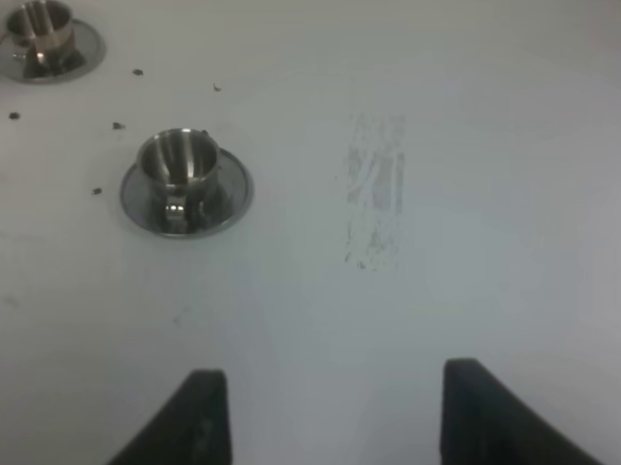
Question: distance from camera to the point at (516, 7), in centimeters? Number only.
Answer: 64.5

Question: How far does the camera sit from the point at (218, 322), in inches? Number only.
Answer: 15.8

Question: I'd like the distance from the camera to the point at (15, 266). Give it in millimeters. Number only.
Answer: 426

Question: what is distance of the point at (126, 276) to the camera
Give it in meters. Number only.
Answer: 0.423

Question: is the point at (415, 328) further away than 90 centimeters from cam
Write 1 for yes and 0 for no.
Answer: 0

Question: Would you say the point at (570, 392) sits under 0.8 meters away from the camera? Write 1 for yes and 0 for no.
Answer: 1

